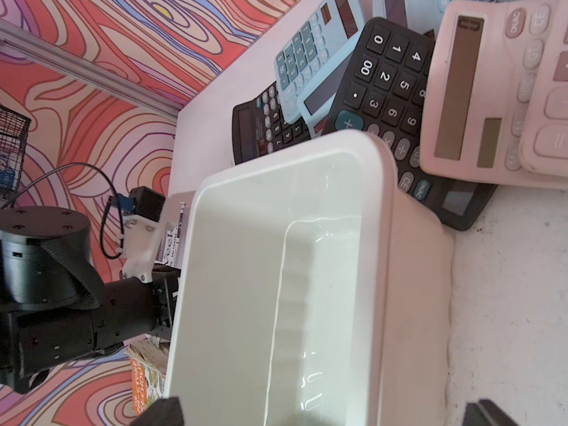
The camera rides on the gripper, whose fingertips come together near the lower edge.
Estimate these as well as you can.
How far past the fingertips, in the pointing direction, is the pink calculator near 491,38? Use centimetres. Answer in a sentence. Counting only the direction the gripper points, the pink calculator near 491,38 is ahead of the jaw tips by 20.2 cm.
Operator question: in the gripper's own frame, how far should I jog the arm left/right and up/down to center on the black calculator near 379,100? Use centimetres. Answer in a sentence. The gripper should go 4.0 cm to the right and 6.7 cm up.
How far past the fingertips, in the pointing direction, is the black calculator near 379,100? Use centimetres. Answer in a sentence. Counting only the direction the gripper points, the black calculator near 379,100 is ahead of the jaw tips by 22.2 cm.
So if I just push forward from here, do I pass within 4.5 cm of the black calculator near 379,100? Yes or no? no
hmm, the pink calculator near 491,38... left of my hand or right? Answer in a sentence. The pink calculator near 491,38 is positioned to the gripper's right.
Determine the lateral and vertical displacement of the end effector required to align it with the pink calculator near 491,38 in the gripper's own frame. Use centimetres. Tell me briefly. Go 11.6 cm to the right and 10.8 cm up.
